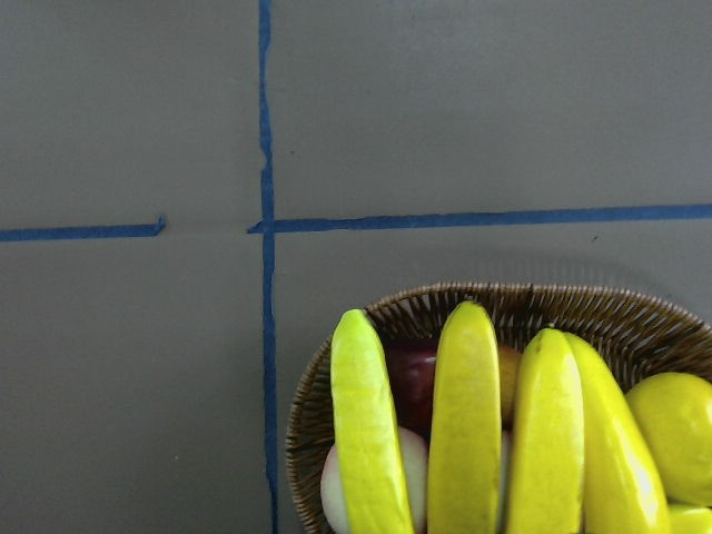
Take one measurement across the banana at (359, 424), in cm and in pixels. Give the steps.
Actual size ≈ 3.5 cm
Opposite edges: (335, 429), (395, 419)
Apparent size = √((395 − 335)² + (429 − 419)²) = 61 px
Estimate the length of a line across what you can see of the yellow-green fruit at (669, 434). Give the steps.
Actual size ≈ 7.3 cm
Opposite edges: (669, 373), (669, 496)
Apparent size = 496 − 373 = 123 px
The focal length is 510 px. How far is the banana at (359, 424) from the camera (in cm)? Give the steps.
Distance from the camera = focal length × actual size / apparent size = 510 × 3.5 / 61 = 29.3 cm
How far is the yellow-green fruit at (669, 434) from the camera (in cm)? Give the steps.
Distance from the camera = focal length × actual size / apparent size = 510 × 7.3 / 123 = 30.3 cm
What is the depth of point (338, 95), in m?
0.396
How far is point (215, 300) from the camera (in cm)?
40.7
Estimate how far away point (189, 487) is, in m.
0.407
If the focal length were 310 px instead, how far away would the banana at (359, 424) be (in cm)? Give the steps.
Distance from the camera = focal length × actual size / apparent size = 310 × 3.5 / 61 = 17.8 cm
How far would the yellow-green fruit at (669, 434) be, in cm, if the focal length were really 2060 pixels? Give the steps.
Distance from the camera = focal length × actual size / apparent size = 2060 × 7.3 / 123 = 122.3 cm
